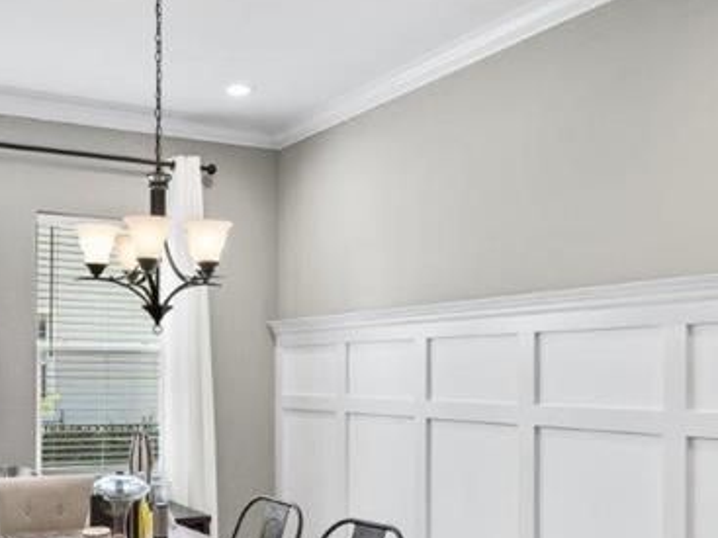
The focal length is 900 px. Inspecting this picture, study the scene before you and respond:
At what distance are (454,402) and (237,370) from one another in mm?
1712

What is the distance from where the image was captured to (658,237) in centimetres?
360

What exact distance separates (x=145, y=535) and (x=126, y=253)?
1025 mm

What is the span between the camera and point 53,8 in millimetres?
3748

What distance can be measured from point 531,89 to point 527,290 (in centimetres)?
86

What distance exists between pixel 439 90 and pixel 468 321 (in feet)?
3.89

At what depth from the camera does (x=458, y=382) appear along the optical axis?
4.31m

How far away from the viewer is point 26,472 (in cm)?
456

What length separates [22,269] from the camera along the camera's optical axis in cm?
478

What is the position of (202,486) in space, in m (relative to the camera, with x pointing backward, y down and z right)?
(-5.12, 1.29, -0.93)

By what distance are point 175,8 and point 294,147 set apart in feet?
6.46

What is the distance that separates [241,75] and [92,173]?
3.55 ft

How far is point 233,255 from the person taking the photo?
5.61m

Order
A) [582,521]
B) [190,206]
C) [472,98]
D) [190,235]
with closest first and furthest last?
[190,235] → [582,521] → [472,98] → [190,206]

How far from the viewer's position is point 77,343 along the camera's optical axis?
5.04 meters

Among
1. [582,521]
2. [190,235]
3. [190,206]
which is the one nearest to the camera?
[190,235]

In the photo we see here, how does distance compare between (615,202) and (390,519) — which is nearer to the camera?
(615,202)

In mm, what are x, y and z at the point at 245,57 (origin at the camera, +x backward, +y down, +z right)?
(-4478, -1011, -582)

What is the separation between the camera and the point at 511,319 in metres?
4.07

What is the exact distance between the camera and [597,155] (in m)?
3.85

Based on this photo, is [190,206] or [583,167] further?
[190,206]

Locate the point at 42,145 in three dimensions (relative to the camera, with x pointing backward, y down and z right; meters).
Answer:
(-4.91, -0.69, -1.79)
